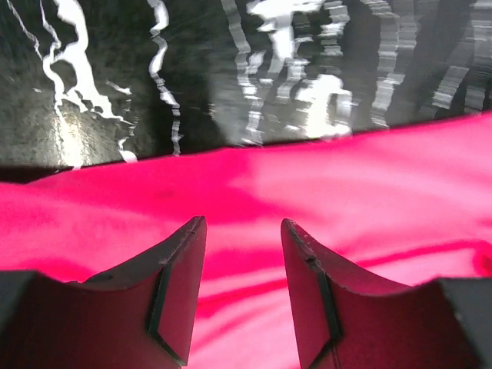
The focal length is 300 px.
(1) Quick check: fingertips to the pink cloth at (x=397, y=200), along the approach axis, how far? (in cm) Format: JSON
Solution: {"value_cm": 5.4}
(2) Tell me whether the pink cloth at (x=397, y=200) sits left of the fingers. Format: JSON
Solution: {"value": false}
